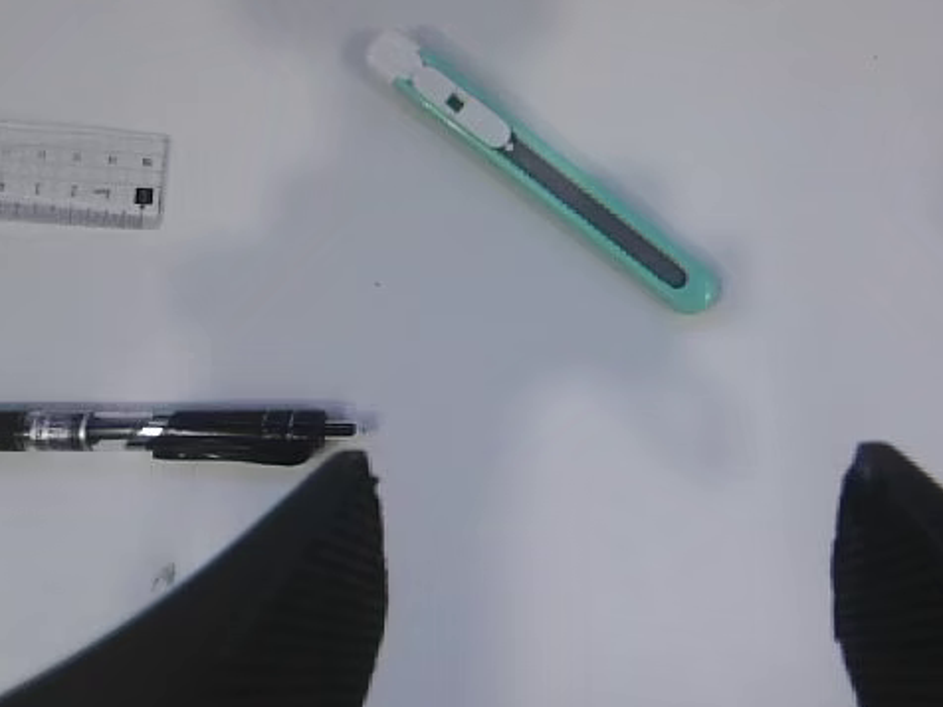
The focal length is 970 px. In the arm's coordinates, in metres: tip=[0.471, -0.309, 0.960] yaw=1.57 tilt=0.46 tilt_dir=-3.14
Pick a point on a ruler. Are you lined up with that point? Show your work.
Ruler: at (40, 171)
Spot straight below the gripper: (595, 372)
Offset right in the image ≈ -0.168 m
Offset up in the image ≈ 0.062 m
Image right, in the arm's axes = (cos(yaw), sin(yaw)) = (cos(1.57), sin(1.57)) = (0.001, 1.000)
Image up, in the arm's axes = (-sin(yaw), cos(yaw)) = (-1.000, 0.001)
Move = offset right × image right + offset up × image up = -0.168 × (0.001, 1.000) + 0.062 × (-1.000, 0.001) = (-0.062, -0.168) m
New position = tip + move = (0.471, -0.309) + (-0.062, -0.168) = (0.409, -0.477) m
Distance to move = √((-0.062)² + (-0.168)²) = 0.179 m
Lined up (within 0.02 m)? 0.179 ≥ 0.02, so no
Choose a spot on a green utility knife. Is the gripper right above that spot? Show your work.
Green utility knife: at (607, 220)
Spot straight below the gripper: (595, 372)
Offset right in the image ≈ 0.003 m
Offset up in the image ≈ 0.045 m
Image right, in the arm's axes = (cos(yaw), sin(yaw)) = (cos(1.57), sin(1.57)) = (0.001, 1.000)
Image up, in the arm's axes = (-sin(yaw), cos(yaw)) = (-1.000, 0.001)
Move = offset right × image right + offset up × image up = 0.003 × (0.001, 1.000) + 0.045 × (-1.000, 0.001) = (-0.045, 0.003) m
New position = tip + move = (0.471, -0.309) + (-0.045, 0.003) = (0.426, -0.306) m
Distance to move = √((-0.045)² + 0.003²) = 0.045 m
Lined up (within 0.02 m)? 0.045 ≥ 0.02, so no
